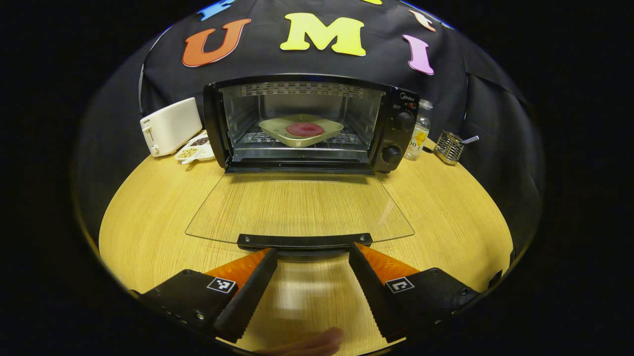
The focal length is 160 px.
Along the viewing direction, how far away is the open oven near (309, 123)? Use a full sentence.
From where the picture was taken, the open oven near (309, 123) is about 0.313m away.
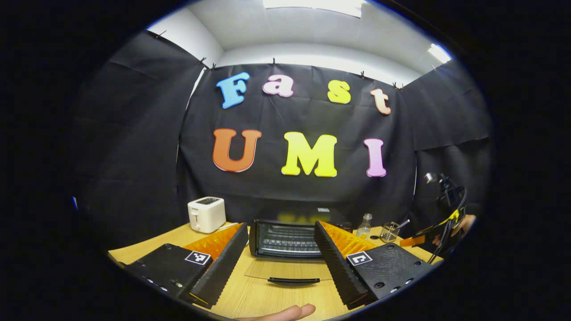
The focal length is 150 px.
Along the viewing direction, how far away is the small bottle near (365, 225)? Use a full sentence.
From where the picture was taken, the small bottle near (365, 225) is about 0.432m away.
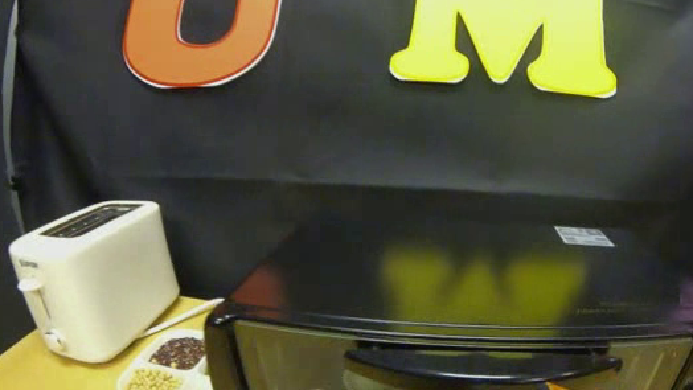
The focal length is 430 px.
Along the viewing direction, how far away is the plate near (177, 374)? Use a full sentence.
From where the picture was taken, the plate near (177, 374) is about 0.362m away.
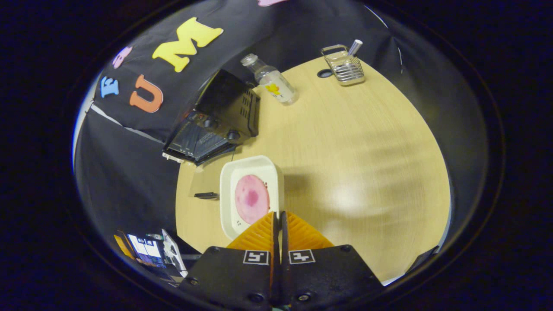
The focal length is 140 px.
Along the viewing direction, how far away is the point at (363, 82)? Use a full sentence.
From where the picture was taken, the point at (363, 82) is about 0.213m away.
